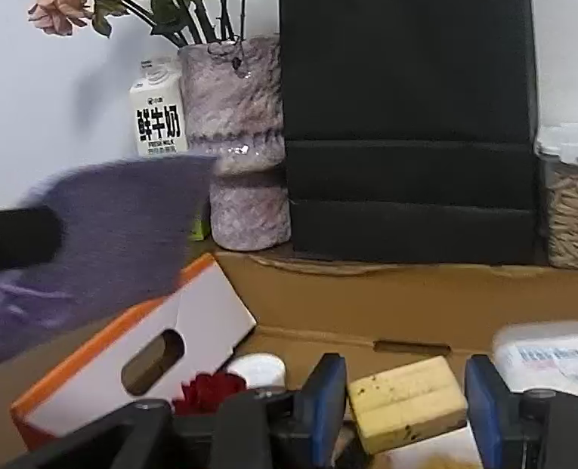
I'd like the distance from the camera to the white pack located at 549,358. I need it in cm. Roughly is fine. 29 cm
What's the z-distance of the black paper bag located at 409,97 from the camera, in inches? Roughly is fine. 20 in
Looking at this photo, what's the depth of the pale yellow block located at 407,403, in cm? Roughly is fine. 13 cm
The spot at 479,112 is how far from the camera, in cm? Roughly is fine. 48 cm
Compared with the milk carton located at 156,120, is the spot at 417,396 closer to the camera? yes
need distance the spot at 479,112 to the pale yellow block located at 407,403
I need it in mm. 406 mm
